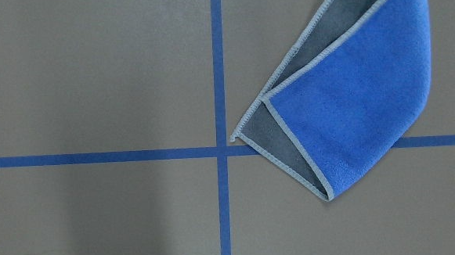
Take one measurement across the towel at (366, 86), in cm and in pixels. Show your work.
Physical size ~ 13.1 cm
Edges: (299, 39), (414, 120)
Size in pixels = sqrt((414 - 299)**2 + (120 - 39)**2) = 141 px
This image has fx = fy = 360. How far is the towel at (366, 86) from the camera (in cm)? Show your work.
Depth = focal length * physical size / size in pixels = 360 * 13.1 / 141 = 33.4 cm
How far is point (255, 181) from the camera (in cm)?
35.6
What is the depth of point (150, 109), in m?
0.35
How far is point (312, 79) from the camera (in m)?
0.34
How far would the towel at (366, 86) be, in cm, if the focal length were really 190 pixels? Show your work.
Depth = focal length * physical size / size in pixels = 190 * 13.1 / 141 = 17.7 cm
